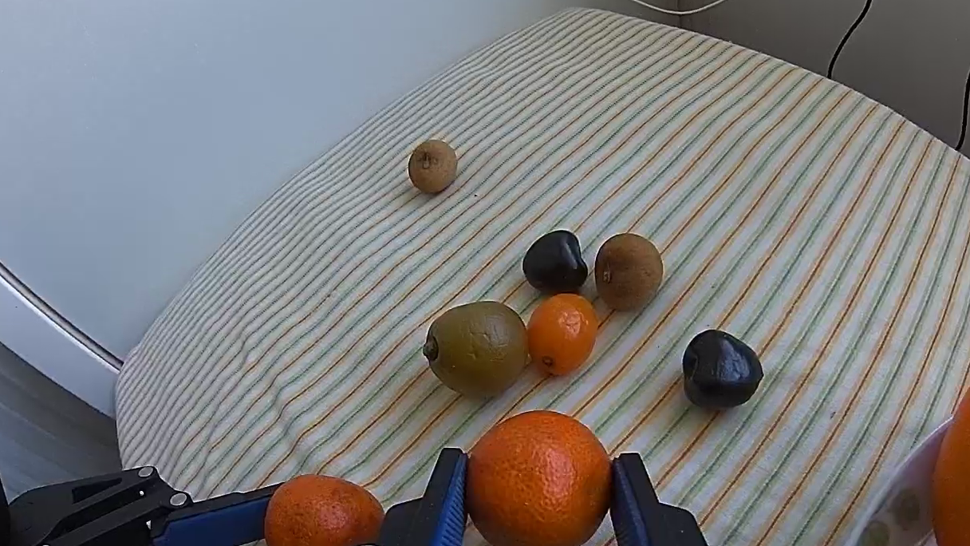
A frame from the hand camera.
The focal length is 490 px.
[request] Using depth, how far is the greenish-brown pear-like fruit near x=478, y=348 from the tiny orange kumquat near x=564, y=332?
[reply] 1.2 inches
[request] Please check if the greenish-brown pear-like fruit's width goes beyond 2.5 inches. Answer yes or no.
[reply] No
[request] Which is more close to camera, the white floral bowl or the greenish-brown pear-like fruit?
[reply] The white floral bowl
